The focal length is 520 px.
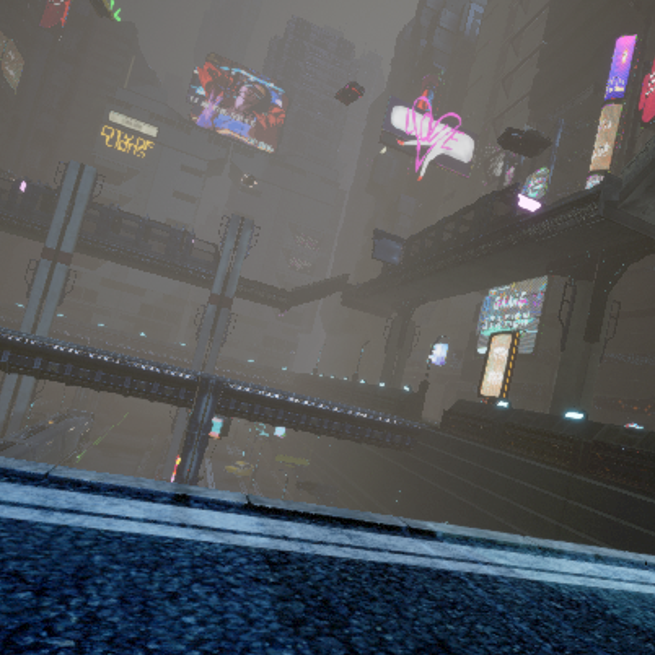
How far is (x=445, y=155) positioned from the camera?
72.1 meters

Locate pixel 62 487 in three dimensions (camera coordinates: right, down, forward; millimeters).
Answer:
(-1580, 987, 3344)

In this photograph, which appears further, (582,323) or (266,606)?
(582,323)

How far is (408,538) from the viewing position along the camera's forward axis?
12.4 ft

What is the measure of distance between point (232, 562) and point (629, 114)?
45397mm

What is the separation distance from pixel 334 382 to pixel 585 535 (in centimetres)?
4129

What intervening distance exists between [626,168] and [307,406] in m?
19.9

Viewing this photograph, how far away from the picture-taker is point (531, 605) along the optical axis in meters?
2.74

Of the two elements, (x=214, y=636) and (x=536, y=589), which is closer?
(x=214, y=636)

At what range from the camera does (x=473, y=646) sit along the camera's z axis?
6.88 ft

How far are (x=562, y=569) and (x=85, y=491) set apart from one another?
132 inches

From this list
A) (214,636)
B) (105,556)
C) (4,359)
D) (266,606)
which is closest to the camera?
(214,636)

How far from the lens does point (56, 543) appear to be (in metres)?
2.40

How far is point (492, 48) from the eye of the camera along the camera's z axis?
7741 cm

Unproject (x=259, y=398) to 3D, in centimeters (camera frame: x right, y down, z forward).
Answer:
(-356, 400, 2929)

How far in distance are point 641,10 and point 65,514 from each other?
166 ft

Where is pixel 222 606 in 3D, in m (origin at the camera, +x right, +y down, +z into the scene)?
(-0.40, 1.11, 2.06)

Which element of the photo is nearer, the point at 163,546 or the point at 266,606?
the point at 266,606

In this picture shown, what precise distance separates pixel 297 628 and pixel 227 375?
78364mm

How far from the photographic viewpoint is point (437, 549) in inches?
138

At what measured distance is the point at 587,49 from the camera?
44.4 m

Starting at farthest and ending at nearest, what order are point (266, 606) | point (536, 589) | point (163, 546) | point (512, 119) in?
1. point (512, 119)
2. point (536, 589)
3. point (163, 546)
4. point (266, 606)

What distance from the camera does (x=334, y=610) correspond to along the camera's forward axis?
2.21 m
